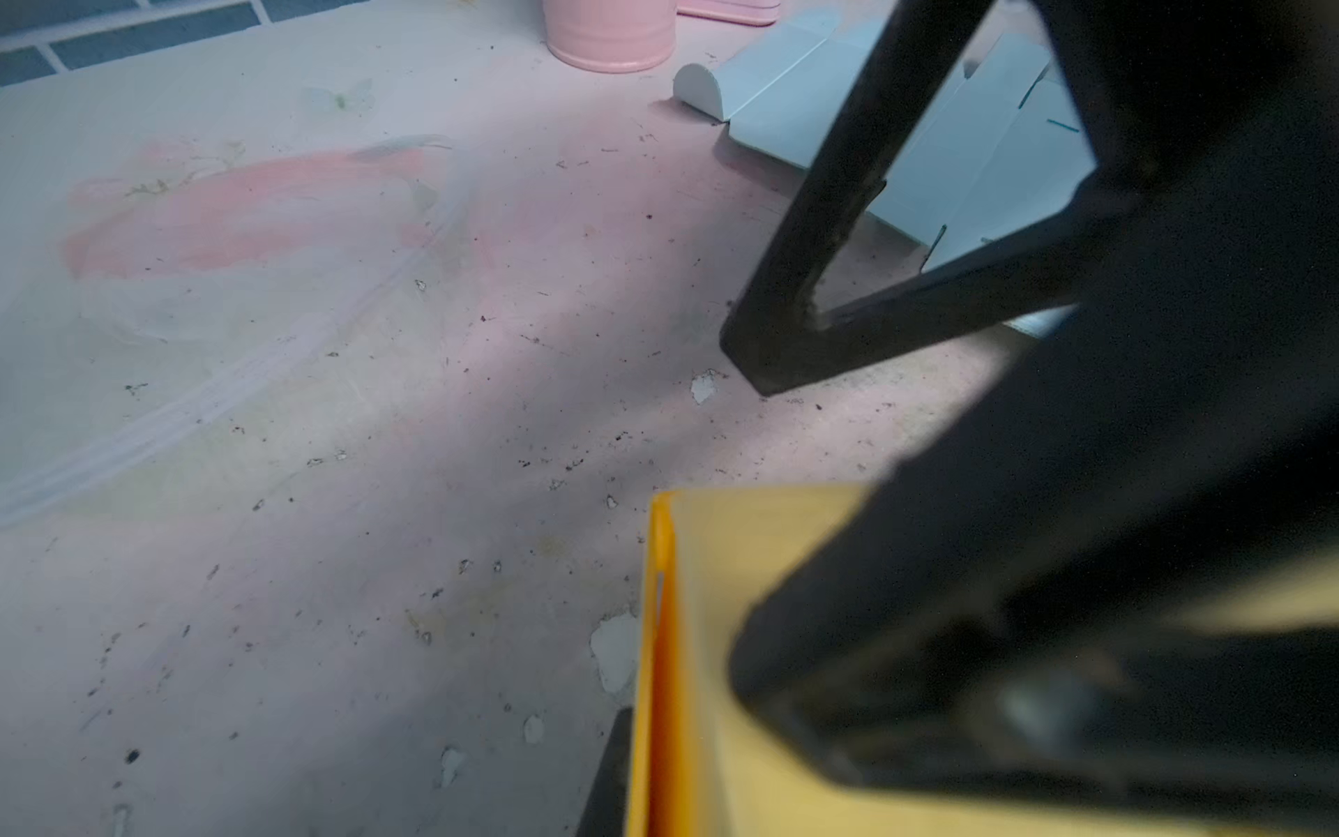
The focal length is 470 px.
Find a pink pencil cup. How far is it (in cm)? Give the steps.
Position in the image: (611, 36)
Endpoints: (547, 36), (674, 36)
Apparent size = 674 - 547 = 127 px
True size: about 8.5 cm
Depth = focal length * true size / apparent size = 470 * 8.5 / 127 = 31.5 cm
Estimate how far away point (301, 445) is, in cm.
17.6
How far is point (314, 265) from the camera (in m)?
0.220
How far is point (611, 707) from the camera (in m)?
0.140
